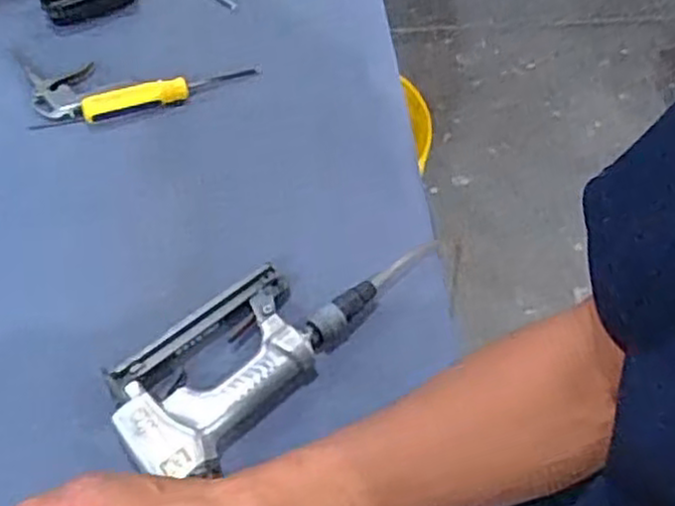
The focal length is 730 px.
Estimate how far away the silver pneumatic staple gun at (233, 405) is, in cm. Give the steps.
Edges: (132, 460), (378, 283)
Physical span: about 26.8 cm
Span in the image = sqrt((378 - 132)^2 + (460 - 283)^2) = 303 px
Depth = focal length * physical span / span in the image = 730 * 26.8 / 303 = 64.6 cm
